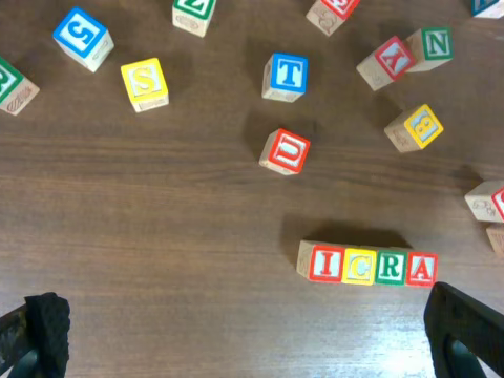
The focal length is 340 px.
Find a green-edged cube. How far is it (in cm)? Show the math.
Position in the image: (391, 260)
Endpoints: (390, 284), (392, 249)
Size in pixels = √((392 - 390)² + (284 - 249)²) = 35 px
Real size ≈ 3.0 cm
Depth = focal length · real size / size in pixels = 340 · 3.0 / 35 = 29.1 cm
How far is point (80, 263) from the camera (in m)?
0.285
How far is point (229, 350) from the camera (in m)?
0.305
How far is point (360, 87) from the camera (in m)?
0.331
